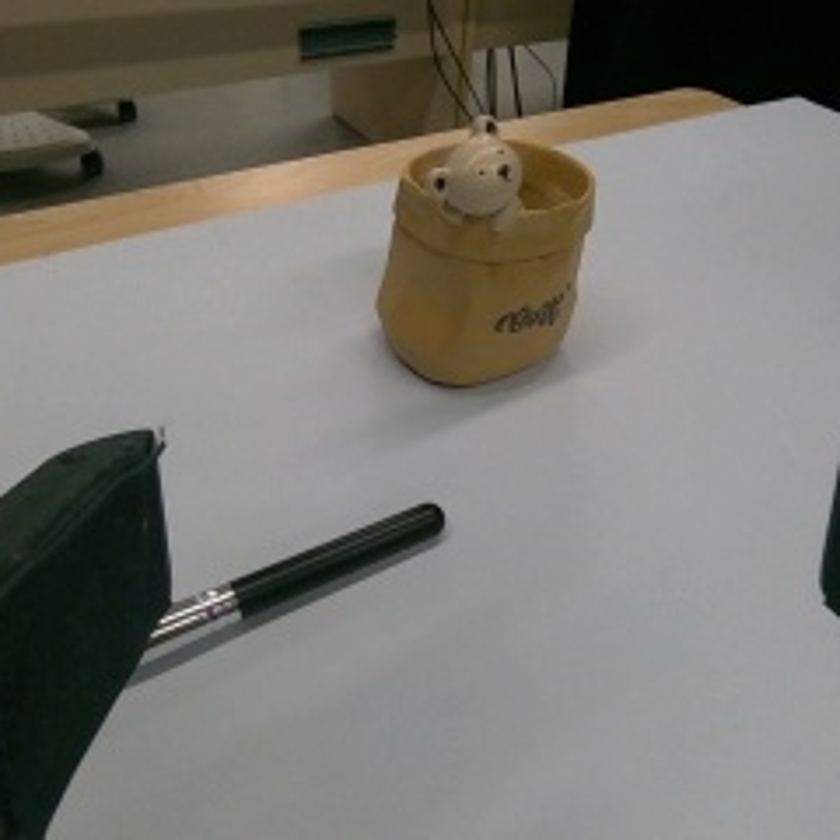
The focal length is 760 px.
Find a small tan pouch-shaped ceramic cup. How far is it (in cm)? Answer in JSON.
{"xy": [474, 302], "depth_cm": 28.9}
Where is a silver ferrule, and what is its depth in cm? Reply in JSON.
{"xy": [208, 610], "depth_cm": 21.9}
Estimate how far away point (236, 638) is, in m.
0.225
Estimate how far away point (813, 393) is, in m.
0.330
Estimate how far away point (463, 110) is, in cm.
173.3
